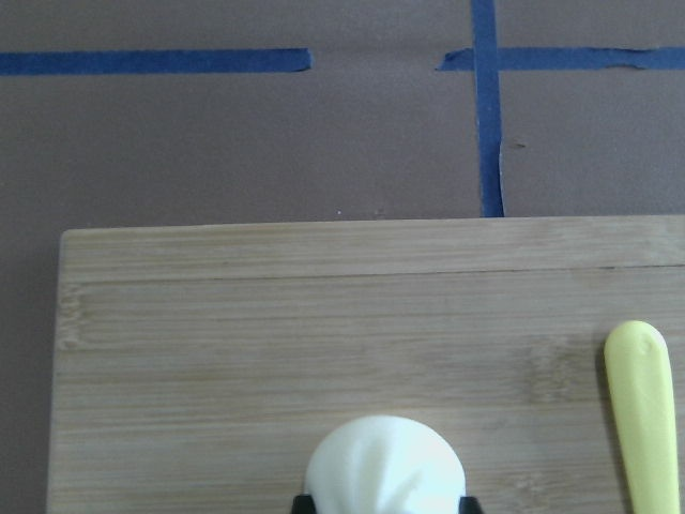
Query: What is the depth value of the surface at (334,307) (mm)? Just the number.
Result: 171
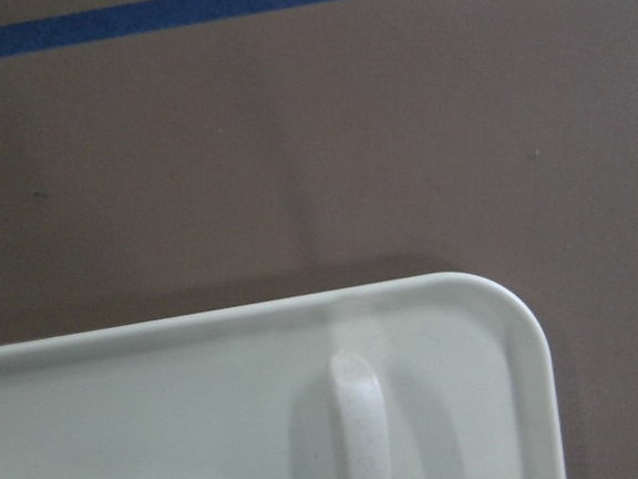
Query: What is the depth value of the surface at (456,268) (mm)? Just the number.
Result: 174
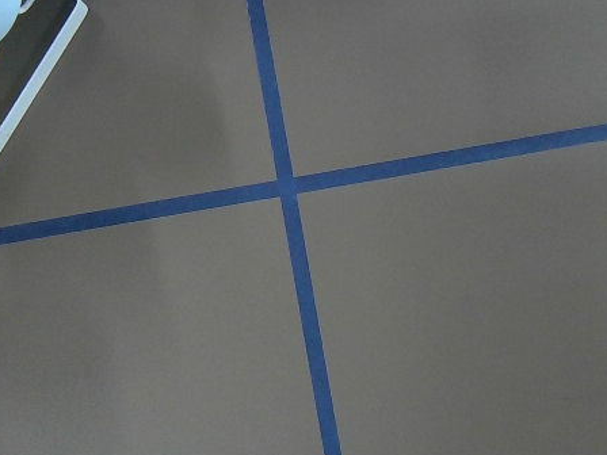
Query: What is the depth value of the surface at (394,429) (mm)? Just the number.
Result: 372
